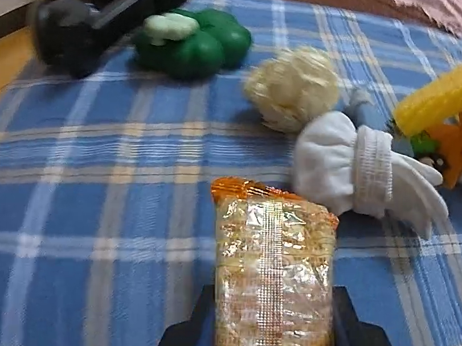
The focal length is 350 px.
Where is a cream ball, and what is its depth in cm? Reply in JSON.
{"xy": [292, 89], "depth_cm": 19.2}
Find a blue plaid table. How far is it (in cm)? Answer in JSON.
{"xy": [84, 194], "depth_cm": 17.5}
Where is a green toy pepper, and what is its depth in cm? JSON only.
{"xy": [192, 43], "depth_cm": 23.2}
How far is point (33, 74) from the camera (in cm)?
23.4
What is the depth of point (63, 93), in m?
0.22
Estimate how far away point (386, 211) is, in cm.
18.1
